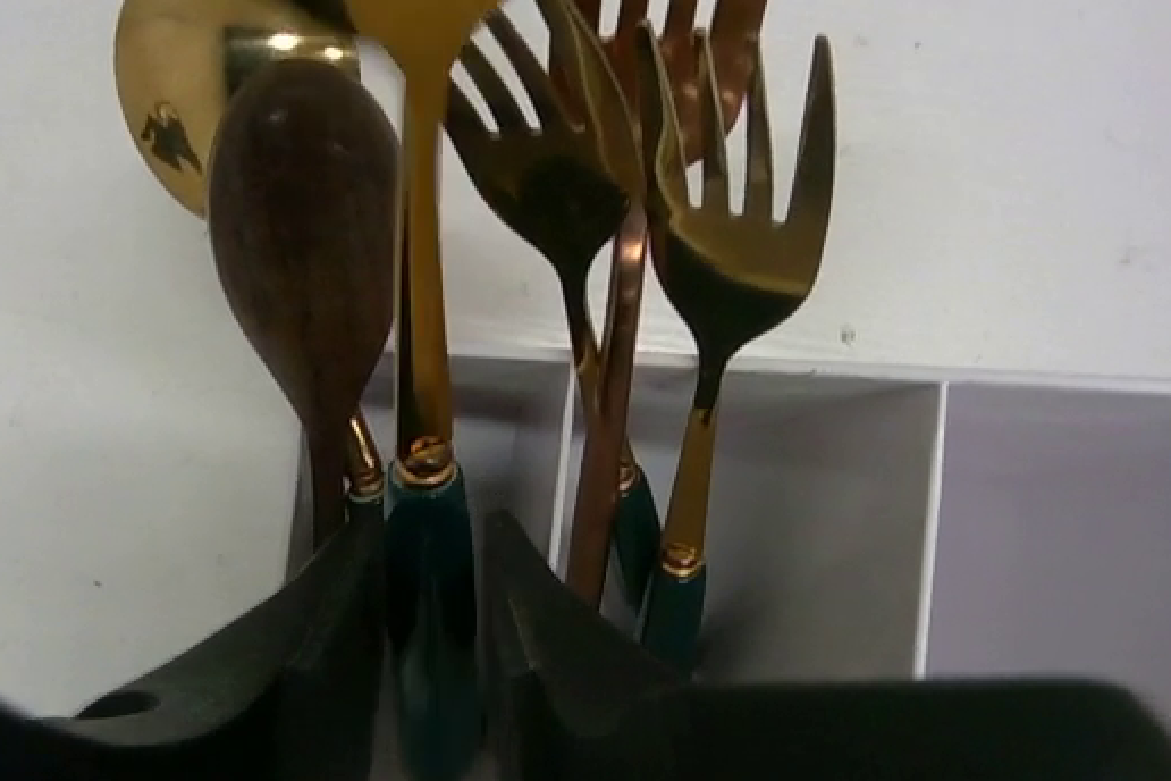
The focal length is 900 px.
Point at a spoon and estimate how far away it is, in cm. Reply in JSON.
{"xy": [302, 169], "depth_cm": 12.5}
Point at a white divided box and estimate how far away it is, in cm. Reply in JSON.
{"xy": [922, 523], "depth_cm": 12.6}
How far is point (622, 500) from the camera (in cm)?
16.6
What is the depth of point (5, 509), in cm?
23.2
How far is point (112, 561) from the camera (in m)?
0.232
